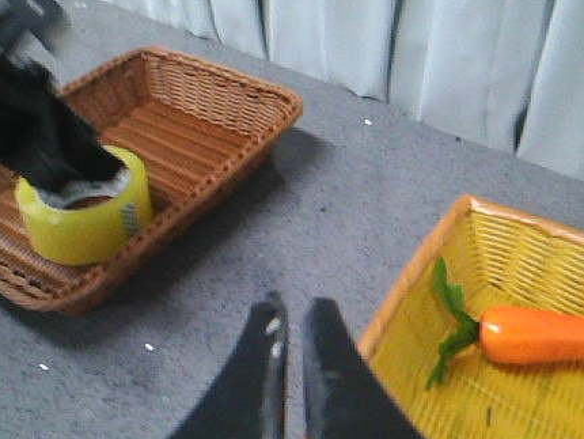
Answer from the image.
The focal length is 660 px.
Question: Estimate depth: the surface at (25, 271). Use a full sentence.
Answer: The distance from the camera to the surface at (25, 271) is 56.8 cm.

Question: How far off is the surface at (125, 306) from whoever took this picture? Use a full sentence.
Answer: As far as I can tell, the surface at (125, 306) is 55.8 cm from the camera.

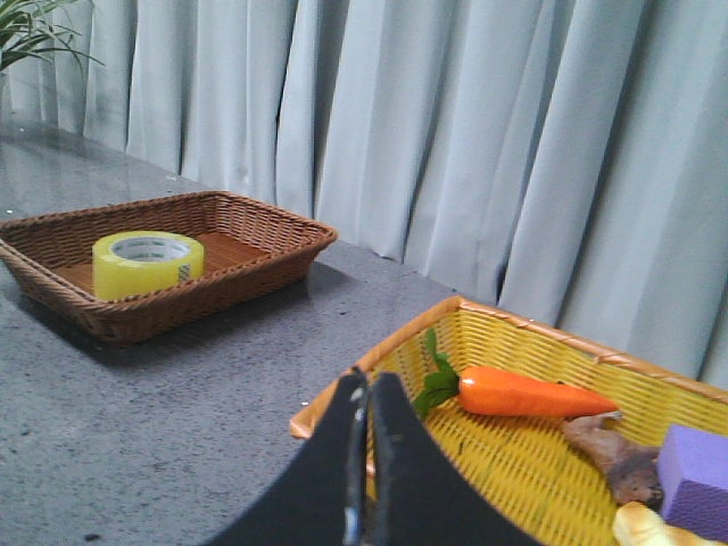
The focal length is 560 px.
Question: Estimate depth: the surface at (436, 367). Use a full sentence.
Answer: The distance from the camera to the surface at (436, 367) is 52.3 cm.

Question: How far off is the surface at (83, 388) from whoever took this picture? Use a full sentence.
Answer: As far as I can tell, the surface at (83, 388) is 46.3 cm from the camera.

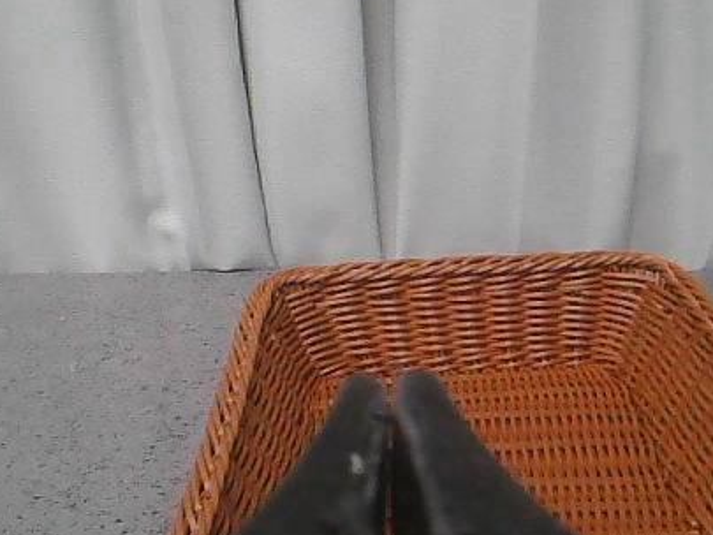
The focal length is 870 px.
Question: Estimate depth: the surface at (458, 505). Use a full sentence.
Answer: The distance from the camera to the surface at (458, 505) is 7.9 cm.

Question: How far off is the surface at (213, 382) from whoever took this picture? Use a full sentence.
Answer: As far as I can tell, the surface at (213, 382) is 51.8 cm from the camera.

